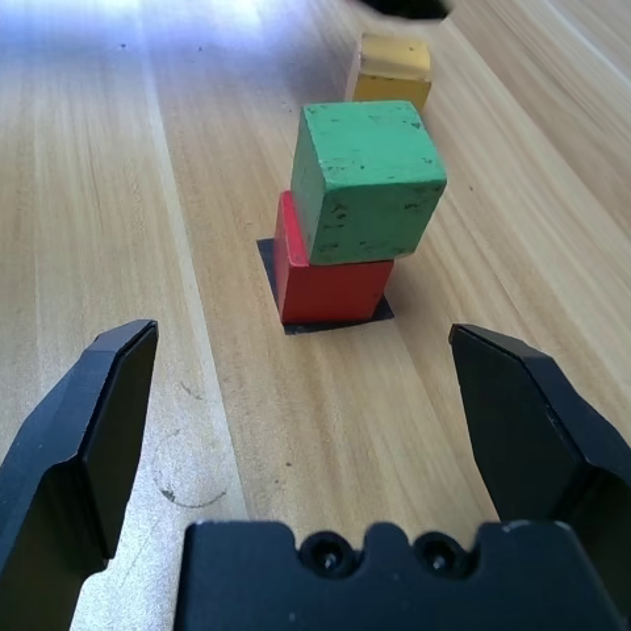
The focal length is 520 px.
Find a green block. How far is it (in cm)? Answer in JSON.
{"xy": [368, 176], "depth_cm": 15.4}
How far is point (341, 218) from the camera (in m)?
0.16
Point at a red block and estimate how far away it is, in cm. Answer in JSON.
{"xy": [313, 292], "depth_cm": 19.6}
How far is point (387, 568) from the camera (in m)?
0.06
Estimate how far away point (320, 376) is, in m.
0.20
